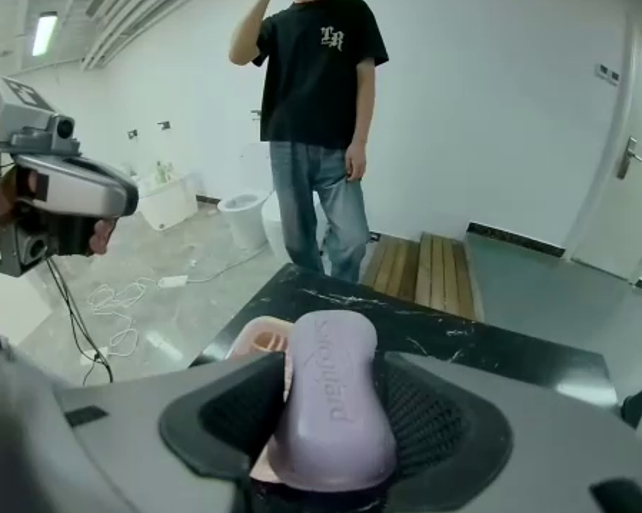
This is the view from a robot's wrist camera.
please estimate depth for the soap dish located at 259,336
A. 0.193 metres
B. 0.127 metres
A. 0.193 metres
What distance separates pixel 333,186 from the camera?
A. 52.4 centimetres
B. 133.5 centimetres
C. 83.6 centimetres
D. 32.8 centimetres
C. 83.6 centimetres
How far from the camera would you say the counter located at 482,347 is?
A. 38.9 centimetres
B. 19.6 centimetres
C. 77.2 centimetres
B. 19.6 centimetres
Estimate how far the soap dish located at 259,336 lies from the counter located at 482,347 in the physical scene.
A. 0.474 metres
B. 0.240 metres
B. 0.240 metres
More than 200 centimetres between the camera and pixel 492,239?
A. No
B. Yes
A. No
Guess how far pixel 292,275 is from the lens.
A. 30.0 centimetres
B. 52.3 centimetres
A. 30.0 centimetres
